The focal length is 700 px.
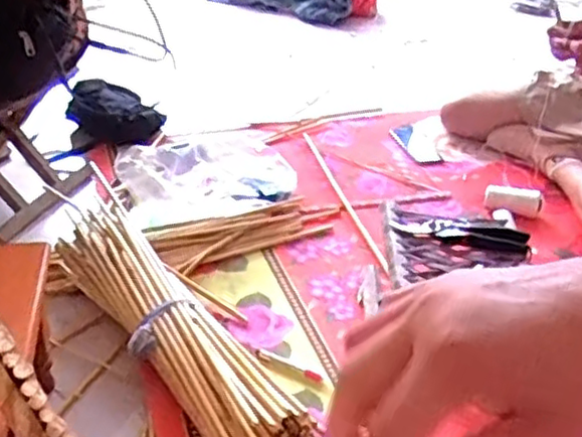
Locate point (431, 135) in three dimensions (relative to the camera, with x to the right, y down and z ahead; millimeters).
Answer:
(333, -196, 1660)

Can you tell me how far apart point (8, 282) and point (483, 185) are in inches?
39.56

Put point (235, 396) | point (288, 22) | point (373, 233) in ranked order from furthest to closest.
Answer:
point (288, 22) → point (373, 233) → point (235, 396)

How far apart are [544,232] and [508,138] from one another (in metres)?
0.288

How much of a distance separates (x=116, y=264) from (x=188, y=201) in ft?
0.896

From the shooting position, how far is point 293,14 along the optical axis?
2.343m

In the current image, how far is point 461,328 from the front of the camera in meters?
0.256

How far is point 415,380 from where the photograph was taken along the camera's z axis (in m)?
0.262

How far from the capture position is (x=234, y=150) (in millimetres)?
1506

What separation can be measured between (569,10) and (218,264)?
6.117 feet

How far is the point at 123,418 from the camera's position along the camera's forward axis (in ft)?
3.276

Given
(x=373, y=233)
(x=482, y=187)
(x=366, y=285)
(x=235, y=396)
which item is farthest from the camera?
(x=482, y=187)

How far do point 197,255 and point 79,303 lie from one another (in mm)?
223

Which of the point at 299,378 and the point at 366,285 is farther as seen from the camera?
the point at 366,285

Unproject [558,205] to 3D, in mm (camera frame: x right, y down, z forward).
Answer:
(533, -25, 1394)

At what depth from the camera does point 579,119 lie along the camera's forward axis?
150.2cm

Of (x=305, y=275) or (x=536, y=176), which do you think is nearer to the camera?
(x=305, y=275)

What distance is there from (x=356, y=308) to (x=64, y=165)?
0.832m

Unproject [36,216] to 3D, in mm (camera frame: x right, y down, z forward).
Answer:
(-490, -3, 1363)

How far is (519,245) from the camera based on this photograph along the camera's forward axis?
3.539 feet

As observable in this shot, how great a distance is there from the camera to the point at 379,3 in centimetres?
247.0

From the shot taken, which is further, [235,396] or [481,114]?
[481,114]

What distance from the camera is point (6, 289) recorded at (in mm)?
895
